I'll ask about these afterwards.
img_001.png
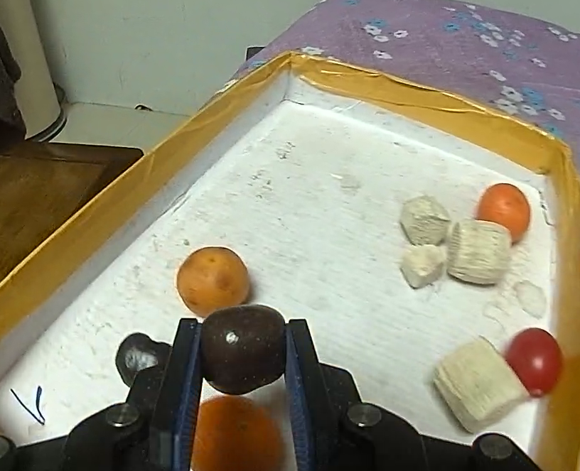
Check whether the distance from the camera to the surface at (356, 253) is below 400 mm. yep
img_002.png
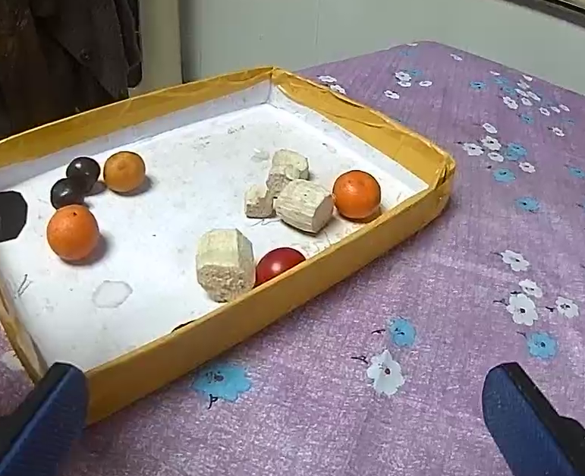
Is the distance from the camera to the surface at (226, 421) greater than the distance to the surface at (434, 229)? nope
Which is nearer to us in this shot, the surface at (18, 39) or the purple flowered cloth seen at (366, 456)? the purple flowered cloth seen at (366, 456)
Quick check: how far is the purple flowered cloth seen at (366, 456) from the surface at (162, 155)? 274 mm
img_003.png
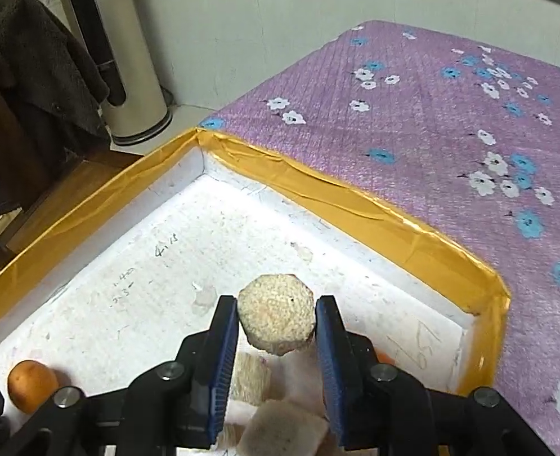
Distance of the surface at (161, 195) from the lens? 225 mm
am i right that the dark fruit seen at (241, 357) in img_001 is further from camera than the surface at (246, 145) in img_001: nope
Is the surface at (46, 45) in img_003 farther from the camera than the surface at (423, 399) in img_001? yep
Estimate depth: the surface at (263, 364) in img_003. 141 mm
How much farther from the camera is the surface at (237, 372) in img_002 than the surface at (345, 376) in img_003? 147 mm
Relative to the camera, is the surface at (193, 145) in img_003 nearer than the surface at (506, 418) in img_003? nope
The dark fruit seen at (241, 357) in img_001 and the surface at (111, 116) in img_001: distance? 1876 mm
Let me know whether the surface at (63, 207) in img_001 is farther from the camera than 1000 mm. nope
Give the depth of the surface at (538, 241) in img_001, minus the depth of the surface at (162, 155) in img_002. -126 mm
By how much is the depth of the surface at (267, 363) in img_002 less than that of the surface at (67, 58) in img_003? 423 mm
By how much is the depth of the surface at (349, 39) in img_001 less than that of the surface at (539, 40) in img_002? 667 mm
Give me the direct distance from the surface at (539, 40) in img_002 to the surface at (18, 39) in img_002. 1311 mm
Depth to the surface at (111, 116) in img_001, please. 1735 mm
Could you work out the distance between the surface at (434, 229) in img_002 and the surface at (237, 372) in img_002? 178 mm
